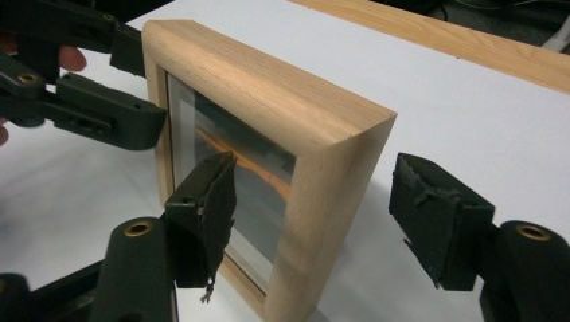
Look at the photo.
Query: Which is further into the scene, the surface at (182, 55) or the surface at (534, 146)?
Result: It would be the surface at (534, 146).
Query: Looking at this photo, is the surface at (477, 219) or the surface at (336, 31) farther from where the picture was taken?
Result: The surface at (336, 31) is the farther one.
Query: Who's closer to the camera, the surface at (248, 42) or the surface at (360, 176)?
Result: the surface at (360, 176)
